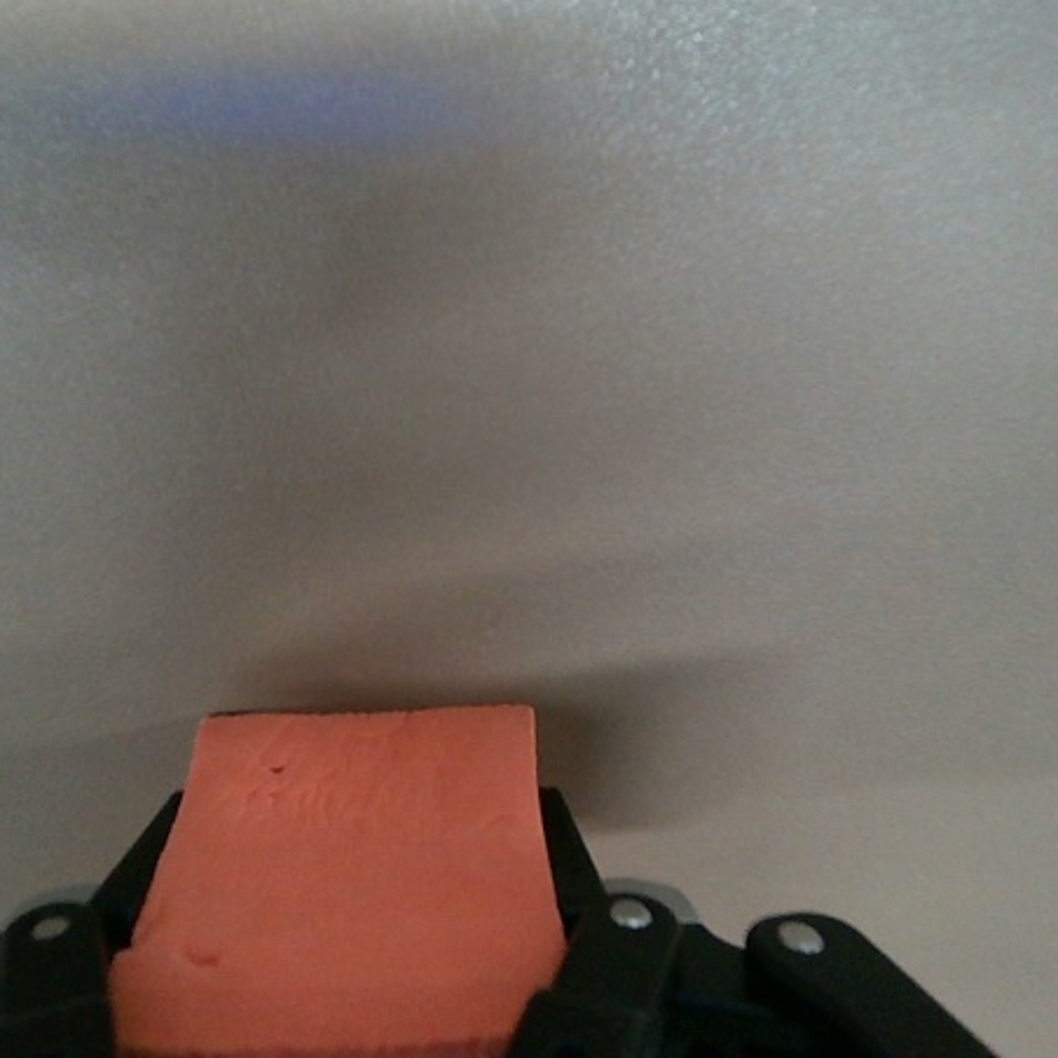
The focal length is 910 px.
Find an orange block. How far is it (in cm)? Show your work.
Position in the image: (352, 900)
Opposite edges: (155, 882), (551, 882)
Span in pixels = 551 - 155 = 396 px
Real span ≈ 5.3 cm
Depth = focal length * real span / span in pixels = 910 * 5.3 / 396 = 12.2 cm
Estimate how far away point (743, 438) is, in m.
0.133
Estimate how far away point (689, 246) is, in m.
0.122
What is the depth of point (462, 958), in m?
0.111
